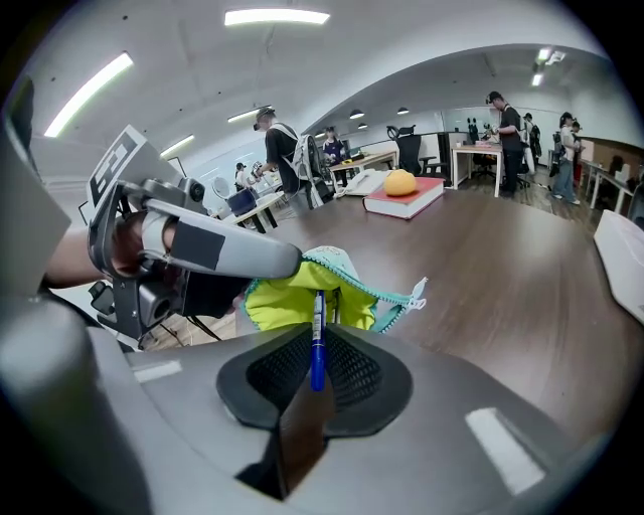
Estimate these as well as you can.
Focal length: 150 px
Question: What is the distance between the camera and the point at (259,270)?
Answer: Maybe 9 centimeters.

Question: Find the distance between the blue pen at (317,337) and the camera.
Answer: 11 centimeters or so.

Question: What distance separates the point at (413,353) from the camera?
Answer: Somewhere near 6 centimeters.

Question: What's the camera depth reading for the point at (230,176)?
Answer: Roughly 379 centimeters.

